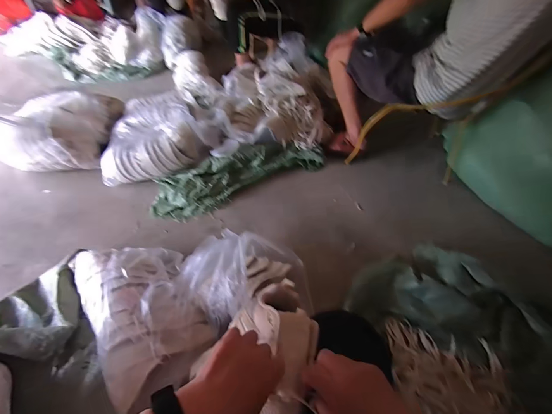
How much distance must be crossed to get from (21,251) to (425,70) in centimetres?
149.1

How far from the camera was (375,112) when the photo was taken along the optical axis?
3.710ft

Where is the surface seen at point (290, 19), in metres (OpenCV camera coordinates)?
(0.079, -1.042, 1.483)

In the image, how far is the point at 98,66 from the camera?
1701 millimetres

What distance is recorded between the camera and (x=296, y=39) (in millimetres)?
1542

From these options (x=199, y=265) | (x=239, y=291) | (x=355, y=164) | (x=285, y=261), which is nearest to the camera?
(x=239, y=291)

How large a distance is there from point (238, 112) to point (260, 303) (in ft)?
3.392

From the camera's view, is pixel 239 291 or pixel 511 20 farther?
pixel 511 20

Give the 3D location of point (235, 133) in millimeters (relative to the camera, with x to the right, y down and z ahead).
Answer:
(-176, -314, 1134)

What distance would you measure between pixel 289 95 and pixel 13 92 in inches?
66.06

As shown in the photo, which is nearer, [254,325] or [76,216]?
[254,325]

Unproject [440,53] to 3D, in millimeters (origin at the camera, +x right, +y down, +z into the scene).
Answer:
(563, -528, 947)

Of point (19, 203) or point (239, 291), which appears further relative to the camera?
point (19, 203)

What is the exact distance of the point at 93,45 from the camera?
174.4cm

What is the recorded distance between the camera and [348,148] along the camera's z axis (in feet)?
4.312

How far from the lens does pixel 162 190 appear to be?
3.415 feet

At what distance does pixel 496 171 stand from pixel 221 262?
1135mm

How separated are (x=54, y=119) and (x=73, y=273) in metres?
0.729

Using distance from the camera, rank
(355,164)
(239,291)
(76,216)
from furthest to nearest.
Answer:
1. (355,164)
2. (76,216)
3. (239,291)

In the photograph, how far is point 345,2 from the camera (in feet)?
5.621

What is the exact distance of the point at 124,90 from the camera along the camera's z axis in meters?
1.744

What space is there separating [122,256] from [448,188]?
1386 mm

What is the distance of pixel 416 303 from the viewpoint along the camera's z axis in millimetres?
848
